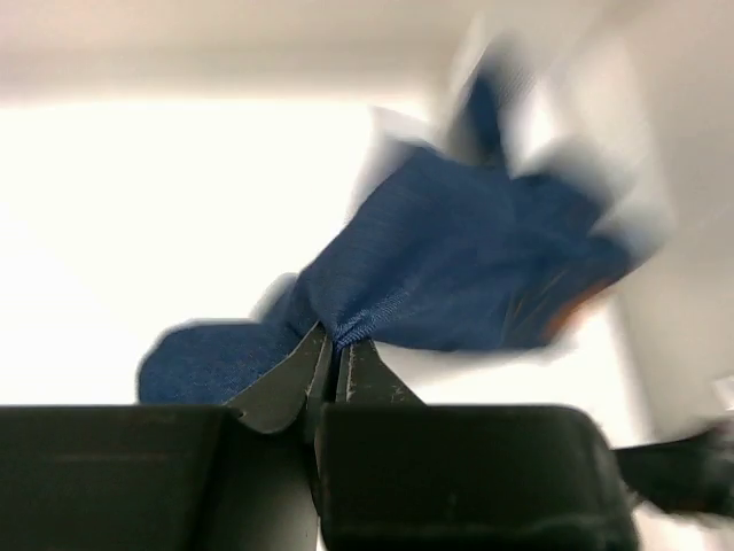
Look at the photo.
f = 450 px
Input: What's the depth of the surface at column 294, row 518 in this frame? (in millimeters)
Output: Depth: 67 millimeters.
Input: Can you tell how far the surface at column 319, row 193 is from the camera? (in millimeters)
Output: It's roughly 615 millimeters from the lens.
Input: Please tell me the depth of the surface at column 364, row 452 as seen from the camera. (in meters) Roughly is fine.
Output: I'd say 0.03 meters.
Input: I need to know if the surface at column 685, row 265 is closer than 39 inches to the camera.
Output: Yes
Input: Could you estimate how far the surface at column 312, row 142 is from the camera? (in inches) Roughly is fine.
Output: Its depth is about 25 inches.
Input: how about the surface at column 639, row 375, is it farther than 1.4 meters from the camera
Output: No
